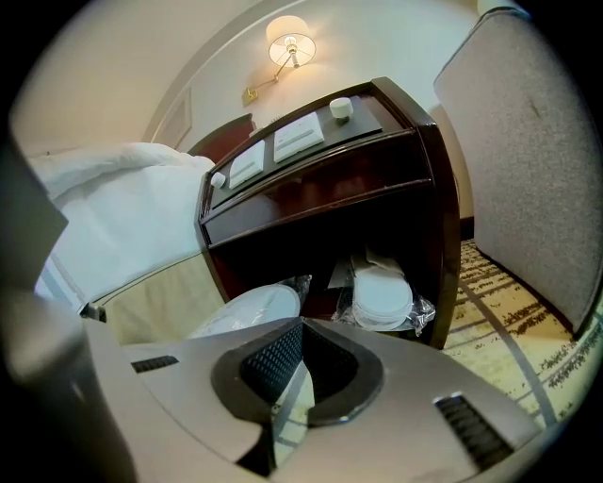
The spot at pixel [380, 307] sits 16.9 cm from the camera.
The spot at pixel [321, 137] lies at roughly 18.1 cm from the camera.
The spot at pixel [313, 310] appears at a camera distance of 27.5 cm.
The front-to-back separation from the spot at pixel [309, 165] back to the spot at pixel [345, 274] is 18.3 cm.
